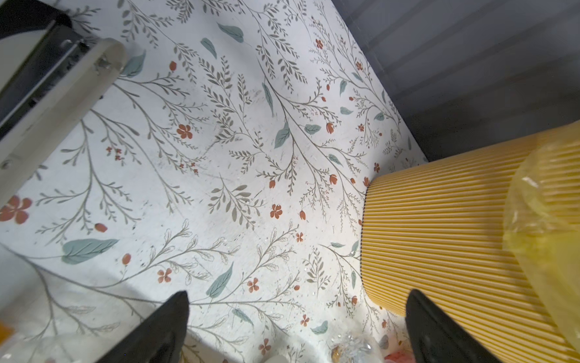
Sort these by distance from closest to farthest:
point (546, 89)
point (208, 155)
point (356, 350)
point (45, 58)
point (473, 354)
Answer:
point (473, 354), point (45, 58), point (208, 155), point (356, 350), point (546, 89)

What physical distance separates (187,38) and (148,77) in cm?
6.0

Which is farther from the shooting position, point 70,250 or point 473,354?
point 70,250

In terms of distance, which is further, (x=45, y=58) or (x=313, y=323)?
(x=313, y=323)

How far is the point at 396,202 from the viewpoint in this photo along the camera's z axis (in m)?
0.303

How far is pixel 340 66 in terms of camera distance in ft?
1.198

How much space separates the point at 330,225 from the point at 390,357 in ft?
0.656

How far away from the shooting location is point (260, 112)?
0.273 metres

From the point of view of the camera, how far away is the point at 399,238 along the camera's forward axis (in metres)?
0.283

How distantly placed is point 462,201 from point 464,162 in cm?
5.0

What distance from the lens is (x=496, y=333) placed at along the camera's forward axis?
0.190 meters

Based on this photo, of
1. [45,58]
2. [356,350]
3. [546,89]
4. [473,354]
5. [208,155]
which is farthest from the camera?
[546,89]

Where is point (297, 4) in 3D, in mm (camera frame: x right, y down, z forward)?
(12, -251, 330)

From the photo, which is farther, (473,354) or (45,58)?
(45,58)

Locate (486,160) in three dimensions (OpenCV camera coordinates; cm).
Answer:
(20.8, -2.1, 22.6)

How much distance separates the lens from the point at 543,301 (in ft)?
0.509

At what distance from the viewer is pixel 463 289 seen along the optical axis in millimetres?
211

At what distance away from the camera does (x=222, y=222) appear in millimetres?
233

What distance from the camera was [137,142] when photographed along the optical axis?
7.97 inches

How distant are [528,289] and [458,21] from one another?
347mm

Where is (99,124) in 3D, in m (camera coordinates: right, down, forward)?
(-0.160, -0.045, 0.190)

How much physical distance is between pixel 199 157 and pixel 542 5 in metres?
0.457

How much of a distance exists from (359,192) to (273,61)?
0.725 ft
